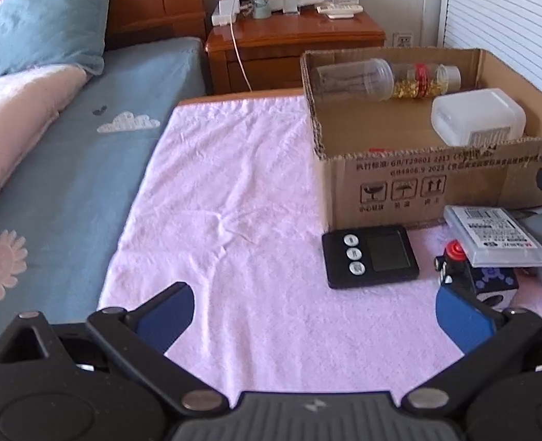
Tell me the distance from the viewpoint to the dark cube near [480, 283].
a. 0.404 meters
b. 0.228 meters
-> b.
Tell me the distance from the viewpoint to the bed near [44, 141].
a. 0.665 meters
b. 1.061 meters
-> a.
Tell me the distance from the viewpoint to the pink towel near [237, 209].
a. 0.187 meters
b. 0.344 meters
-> b.
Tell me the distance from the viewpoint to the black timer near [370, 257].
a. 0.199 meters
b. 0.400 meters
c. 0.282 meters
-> c.
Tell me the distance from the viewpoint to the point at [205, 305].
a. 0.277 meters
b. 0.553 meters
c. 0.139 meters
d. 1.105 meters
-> a.
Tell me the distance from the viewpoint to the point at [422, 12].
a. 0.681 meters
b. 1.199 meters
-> b.
